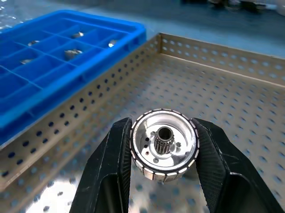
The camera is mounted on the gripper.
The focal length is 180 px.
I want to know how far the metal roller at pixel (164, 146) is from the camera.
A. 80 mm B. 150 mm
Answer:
A. 80 mm
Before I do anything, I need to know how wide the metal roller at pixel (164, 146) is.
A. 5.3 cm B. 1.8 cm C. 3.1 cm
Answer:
C. 3.1 cm
